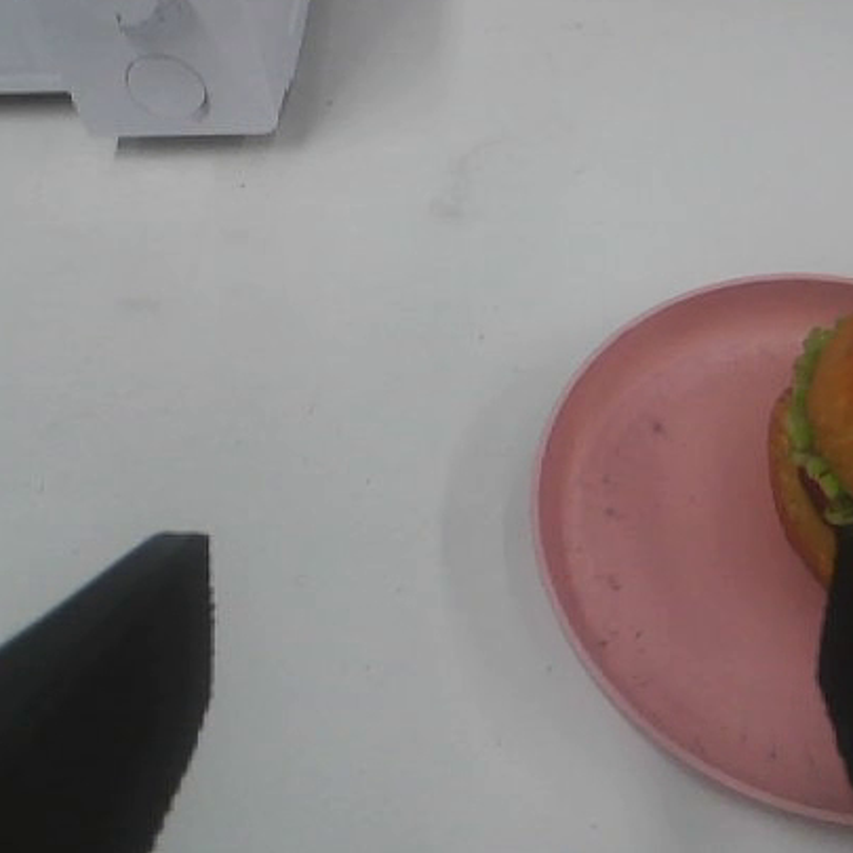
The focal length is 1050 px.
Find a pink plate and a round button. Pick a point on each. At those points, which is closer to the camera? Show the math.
Pink plate: pixel (689, 605), depth ≈ 36.1 cm
Round button: pixel (165, 87), depth ≈ 49.0 cm
Depths: 36.1 < 49.0
Closer to the camera: pink plate
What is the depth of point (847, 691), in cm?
11.4
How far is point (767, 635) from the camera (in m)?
0.354
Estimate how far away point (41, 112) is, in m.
0.550
